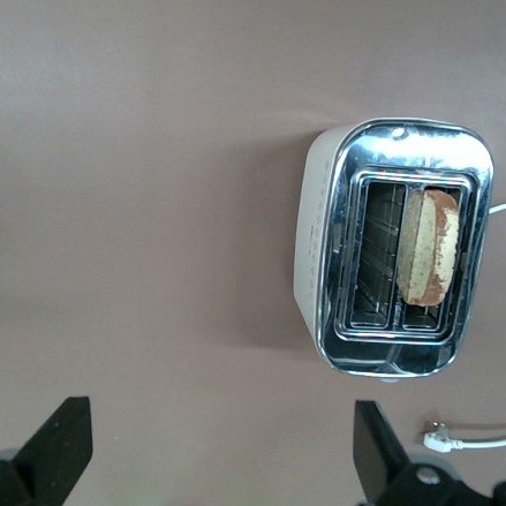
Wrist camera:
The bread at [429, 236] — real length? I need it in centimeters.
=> I'd guess 10.3cm.
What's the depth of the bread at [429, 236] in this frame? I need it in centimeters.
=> 38.3cm, roughly.
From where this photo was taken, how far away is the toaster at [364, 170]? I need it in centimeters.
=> The depth is 39.7cm.
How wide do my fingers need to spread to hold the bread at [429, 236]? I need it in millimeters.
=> Somewhere near 52mm.
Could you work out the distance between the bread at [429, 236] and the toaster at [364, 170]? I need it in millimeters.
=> Around 81mm.
